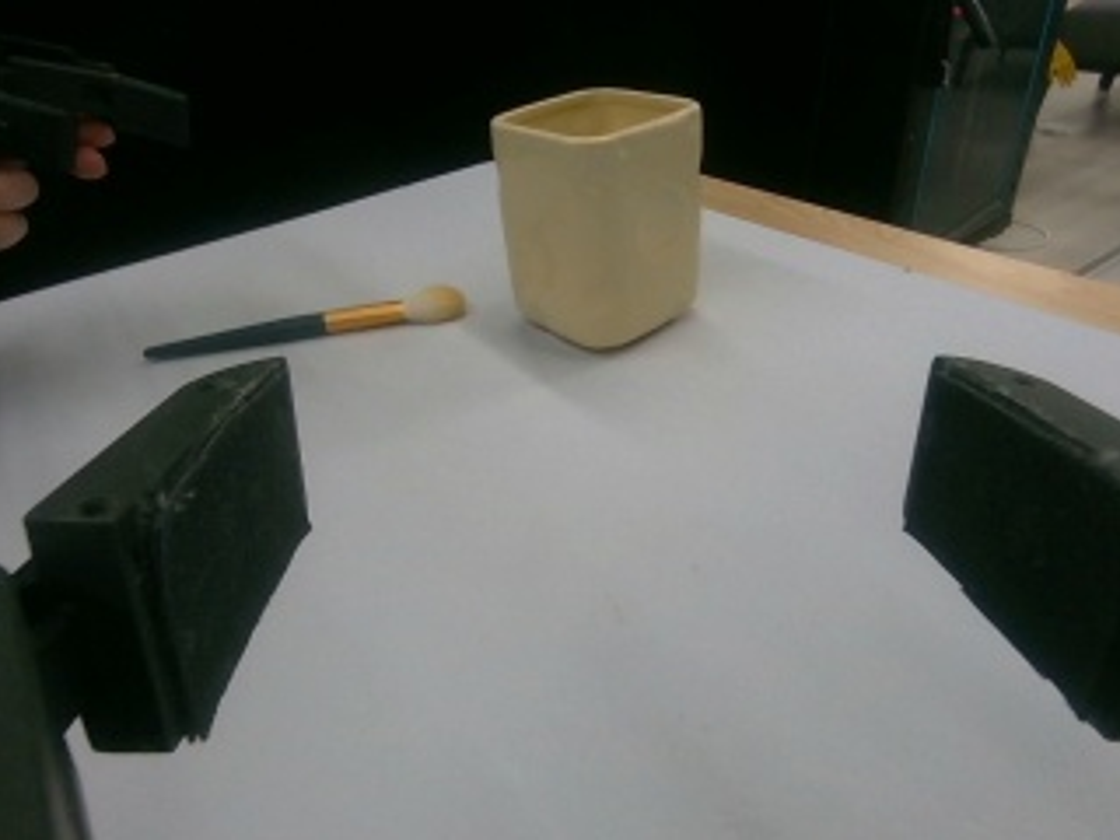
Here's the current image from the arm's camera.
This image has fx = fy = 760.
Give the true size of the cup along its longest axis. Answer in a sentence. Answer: I'd guess 14.3 cm.
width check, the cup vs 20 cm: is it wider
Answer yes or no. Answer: no
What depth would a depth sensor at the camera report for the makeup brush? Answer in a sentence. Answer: The depth is 44.4 cm.
